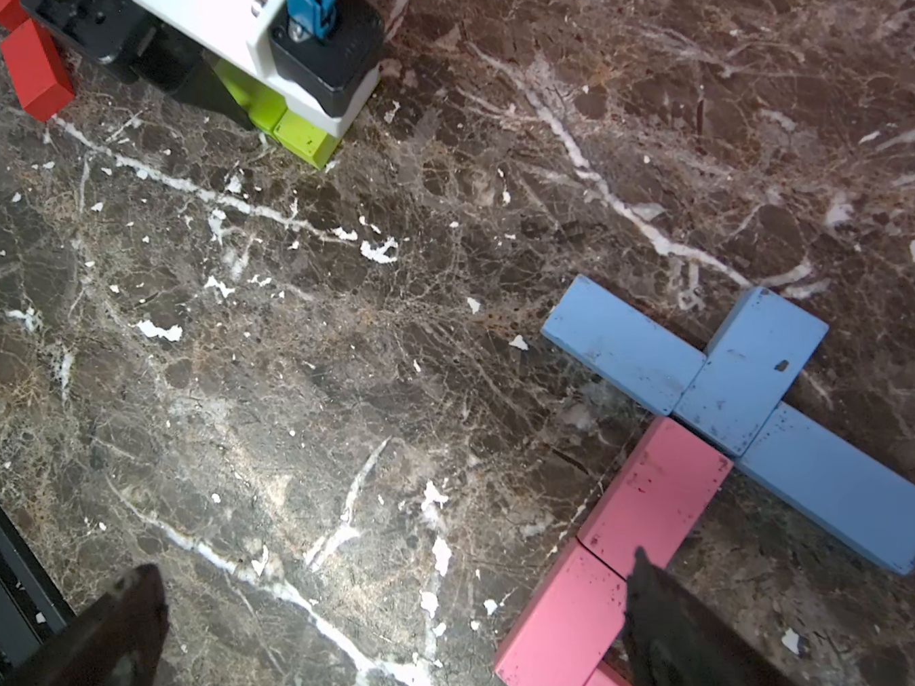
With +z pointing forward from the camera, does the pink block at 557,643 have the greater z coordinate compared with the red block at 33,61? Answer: no
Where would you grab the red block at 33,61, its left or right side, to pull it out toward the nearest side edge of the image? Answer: left
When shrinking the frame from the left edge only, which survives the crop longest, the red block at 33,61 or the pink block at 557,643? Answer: the pink block
